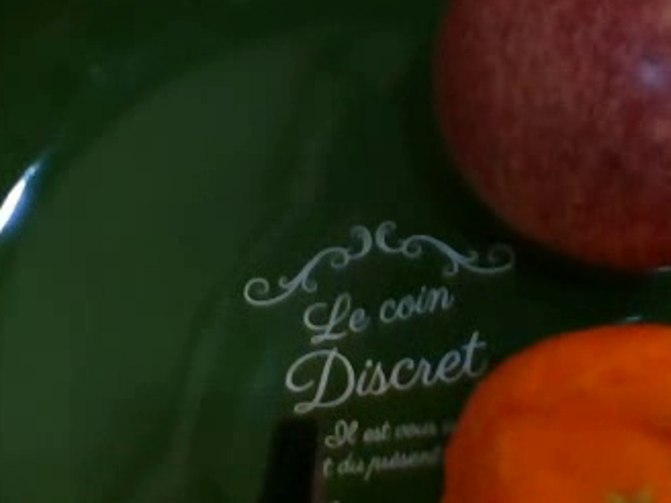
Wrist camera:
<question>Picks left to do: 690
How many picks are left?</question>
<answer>There are 690 picks left to do.</answer>
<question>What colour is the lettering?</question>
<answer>Pale white or silvery</answer>
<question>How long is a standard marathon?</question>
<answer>A standard marathon is about 42.2 kilometres long.</answer>
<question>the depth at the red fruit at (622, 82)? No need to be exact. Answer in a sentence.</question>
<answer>The distance between the lens and the red fruit at (622, 82) is 19cm.</answer>
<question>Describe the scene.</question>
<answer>A shiny dark green surface, which looks like a plate or tray, carries pale decorative French lettering with a scroll design above it. A round, dark red fruit sits at the upper right, and a bright orange fruit sits at the lower right, both partly cut off by the edge of the photo.</answer>
